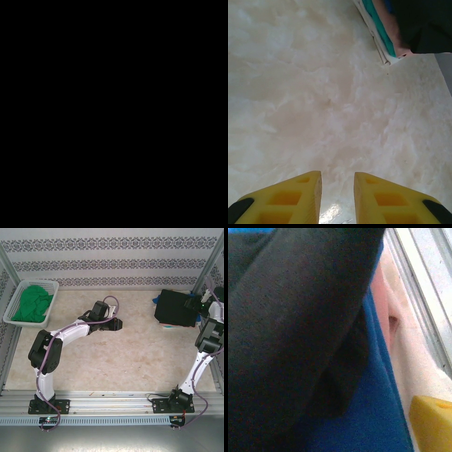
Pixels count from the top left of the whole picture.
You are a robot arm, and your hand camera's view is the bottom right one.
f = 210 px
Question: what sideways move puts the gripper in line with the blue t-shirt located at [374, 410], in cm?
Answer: Right 2.3 cm

